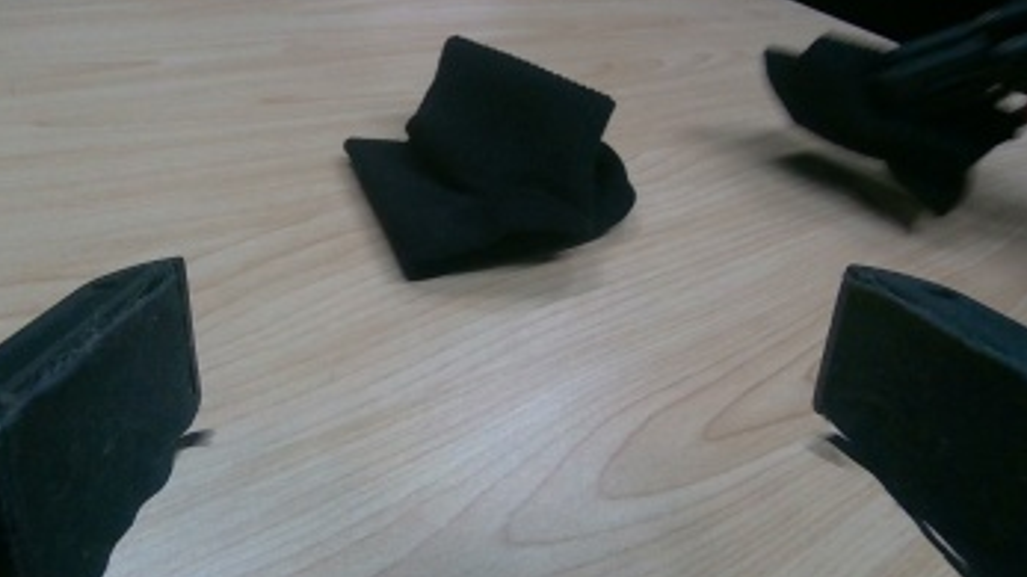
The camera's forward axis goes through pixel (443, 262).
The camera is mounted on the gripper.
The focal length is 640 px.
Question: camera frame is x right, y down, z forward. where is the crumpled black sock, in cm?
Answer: (1.8, -3.2, 23.6)

